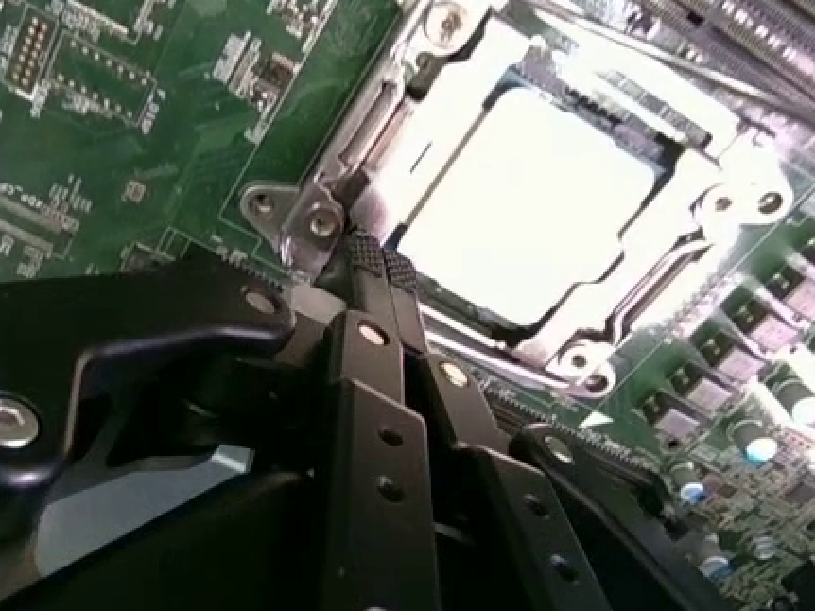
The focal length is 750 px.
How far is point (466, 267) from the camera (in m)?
0.16
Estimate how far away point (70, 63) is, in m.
0.15
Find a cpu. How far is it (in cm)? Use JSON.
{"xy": [537, 197], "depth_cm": 15.3}
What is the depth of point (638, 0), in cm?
13.8
